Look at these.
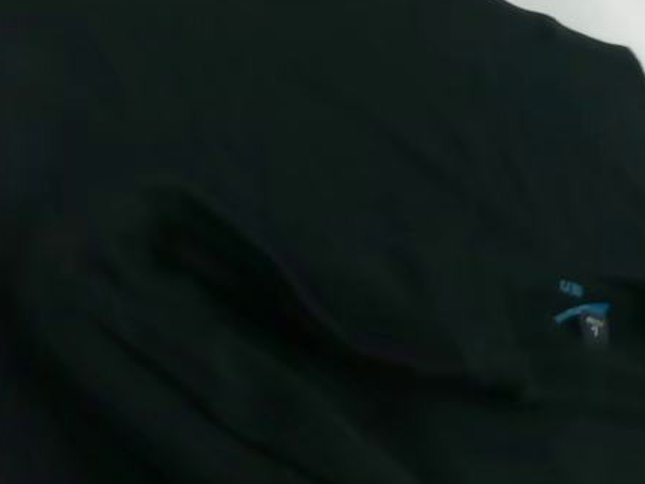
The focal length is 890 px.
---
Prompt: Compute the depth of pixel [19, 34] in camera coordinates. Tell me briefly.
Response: Close to 293mm.

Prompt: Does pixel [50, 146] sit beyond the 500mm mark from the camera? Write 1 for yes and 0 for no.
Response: 0

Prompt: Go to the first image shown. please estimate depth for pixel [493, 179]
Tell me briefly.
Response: 401mm or so.

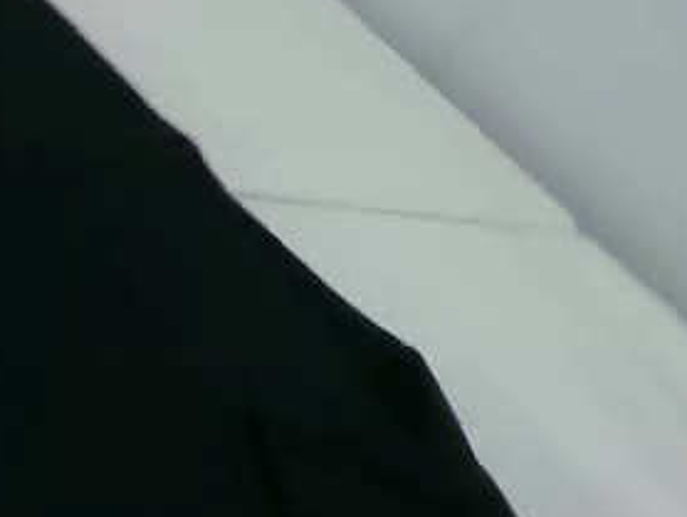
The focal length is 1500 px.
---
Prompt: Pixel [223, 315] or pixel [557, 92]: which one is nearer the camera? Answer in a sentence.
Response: That's pixel [223, 315].

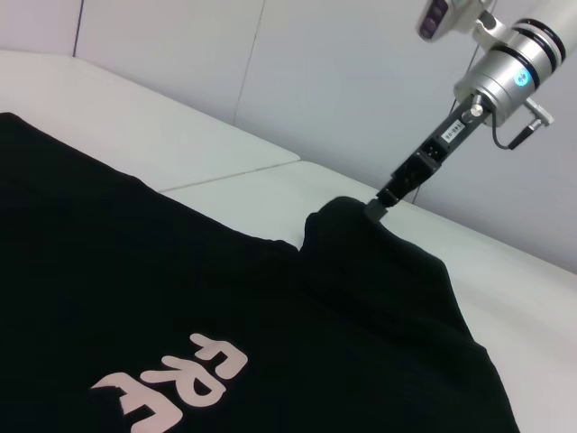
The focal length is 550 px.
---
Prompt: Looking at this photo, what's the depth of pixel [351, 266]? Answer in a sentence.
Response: That's 537mm.

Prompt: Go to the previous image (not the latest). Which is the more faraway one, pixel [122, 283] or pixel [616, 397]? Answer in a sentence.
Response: Pixel [616, 397] is the more distant one.

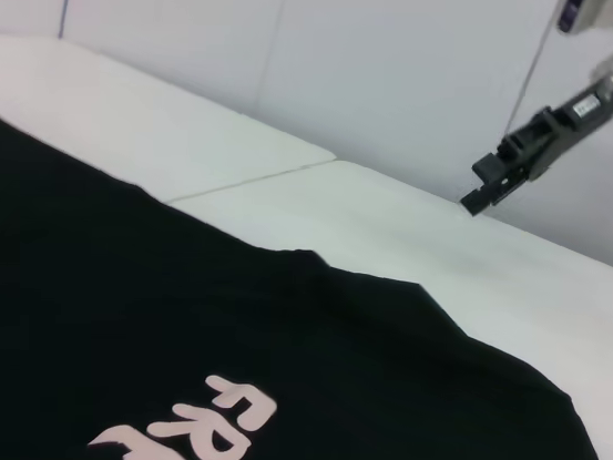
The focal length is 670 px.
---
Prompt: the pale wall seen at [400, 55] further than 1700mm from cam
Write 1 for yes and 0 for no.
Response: 0

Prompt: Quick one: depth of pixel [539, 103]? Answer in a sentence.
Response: That's 810mm.

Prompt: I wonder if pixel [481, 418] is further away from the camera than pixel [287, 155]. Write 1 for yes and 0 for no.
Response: 0

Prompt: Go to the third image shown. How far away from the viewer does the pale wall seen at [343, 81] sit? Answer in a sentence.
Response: Its depth is about 870mm.

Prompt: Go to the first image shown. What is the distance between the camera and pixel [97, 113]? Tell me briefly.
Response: Somewhere near 289mm.

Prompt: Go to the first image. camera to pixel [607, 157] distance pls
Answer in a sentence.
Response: I'd say 482mm.

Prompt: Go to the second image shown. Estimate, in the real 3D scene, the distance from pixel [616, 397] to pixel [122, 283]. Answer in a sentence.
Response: They're about 315mm apart.

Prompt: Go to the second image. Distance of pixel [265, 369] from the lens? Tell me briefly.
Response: Close to 522mm.

